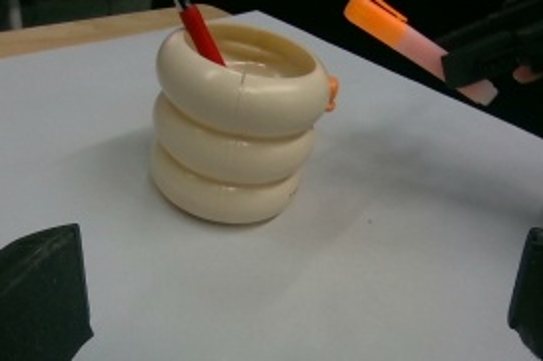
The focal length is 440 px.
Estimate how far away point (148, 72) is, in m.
0.421
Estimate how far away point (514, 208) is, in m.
0.382
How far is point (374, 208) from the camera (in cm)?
33.3
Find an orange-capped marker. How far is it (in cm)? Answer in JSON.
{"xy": [370, 12], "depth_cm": 26.5}
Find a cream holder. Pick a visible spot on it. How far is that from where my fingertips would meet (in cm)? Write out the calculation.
Where the fingertips would meet: pixel (294, 254), depth ≈ 11.4 cm
Cream holder: pixel (238, 110), depth ≈ 22.3 cm
Ahead = object depth − fingertip depth = 22.3 − 11.4 = 10.9 cm
Right of the fingertips ≈ -1.9 cm
Down from the fingertips ≈ -6.7 cm
Total distance = √(ahead² + right² + down²) = √(10.9² + (-1.9)² + (-6.7)²) = 12.9 cm
